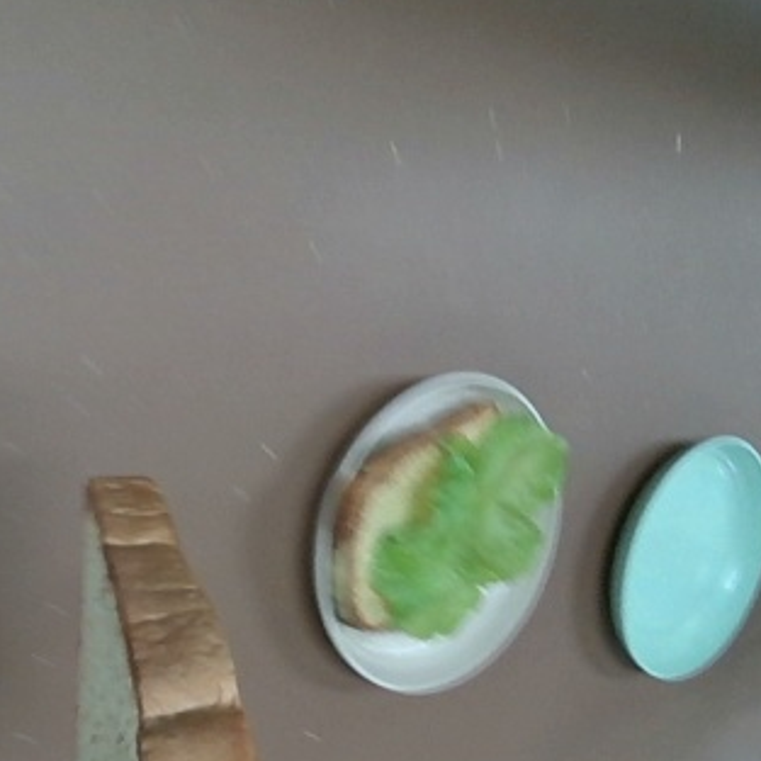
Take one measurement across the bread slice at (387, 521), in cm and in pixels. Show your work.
True size ≈ 13.1 cm
Endpoints: (339, 616), (441, 418)
Apparent size = √((441 − 339)² + (616 − 418)²) = 223 px
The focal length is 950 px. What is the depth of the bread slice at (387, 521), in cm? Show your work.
Depth = focal length × true size ÷ apparent size = 950 × 13.1 ÷ 223 = 55.8 cm
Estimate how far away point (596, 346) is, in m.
0.65
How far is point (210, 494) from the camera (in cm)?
50.2
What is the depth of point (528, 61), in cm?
55.1
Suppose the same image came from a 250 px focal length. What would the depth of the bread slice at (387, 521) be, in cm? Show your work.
Depth = focal length × true size ÷ apparent size = 250 × 13.1 ÷ 223 = 14.7 cm
